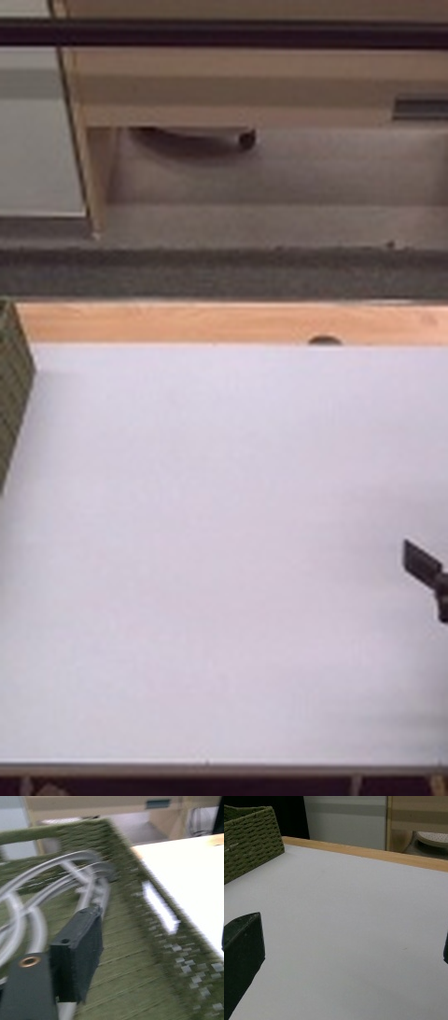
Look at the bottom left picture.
- Which is closer to where the photo was taken from, the surface at (x=141, y=824) or the surface at (x=220, y=928)?
- The surface at (x=220, y=928)
- What distance separates the surface at (x=80, y=939) from the camera (inches)? No need to be exact. Write numbers in words.
- Three inches
- Say how far the surface at (x=80, y=939) is from the surface at (x=220, y=928). [inches] No need to be exact. Write numbers in words.
- Twelve inches
- distance from camera to the surface at (x=85, y=872) (inches)? No need to be exact. Write numbers in words.
- Fourteen inches
- From where the camera stands, is the surface at (x=177, y=812) or the surface at (x=73, y=933) closer?
- The surface at (x=73, y=933)
- what is distance between the surface at (x=85, y=872) and the surface at (x=119, y=867)
[inches] No need to be exact. Write numbers in words.
- Two inches
- the depth at the surface at (x=119, y=867) (inches)? No need to be exact. Write numbers in words.
- Thirteen inches
